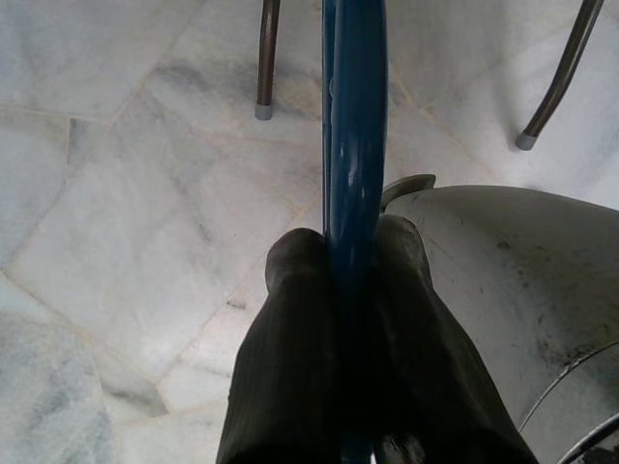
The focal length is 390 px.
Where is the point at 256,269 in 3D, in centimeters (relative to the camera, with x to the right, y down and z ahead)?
(-8.3, 5.7, 61.4)

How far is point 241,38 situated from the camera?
0.568 metres

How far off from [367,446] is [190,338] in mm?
628

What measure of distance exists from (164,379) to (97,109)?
0.452m

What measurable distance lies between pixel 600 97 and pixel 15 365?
102.9 centimetres

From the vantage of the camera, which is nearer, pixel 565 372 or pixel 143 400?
pixel 565 372

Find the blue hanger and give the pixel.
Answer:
[355, 115]

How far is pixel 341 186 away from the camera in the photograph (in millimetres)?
69

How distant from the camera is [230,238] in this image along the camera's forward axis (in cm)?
60.9

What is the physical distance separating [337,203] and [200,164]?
0.562 meters

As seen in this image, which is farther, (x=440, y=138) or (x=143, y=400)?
(x=143, y=400)

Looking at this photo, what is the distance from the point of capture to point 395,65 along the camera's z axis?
22.29 inches

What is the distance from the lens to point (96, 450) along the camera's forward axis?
2.283 feet

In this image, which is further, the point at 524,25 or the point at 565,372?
the point at 524,25

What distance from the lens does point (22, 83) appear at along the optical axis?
0.592 m

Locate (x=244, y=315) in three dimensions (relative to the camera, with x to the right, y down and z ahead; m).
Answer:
(-0.106, 0.133, 0.630)

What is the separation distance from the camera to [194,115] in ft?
1.925

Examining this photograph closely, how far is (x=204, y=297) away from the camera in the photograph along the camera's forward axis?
24.63 inches
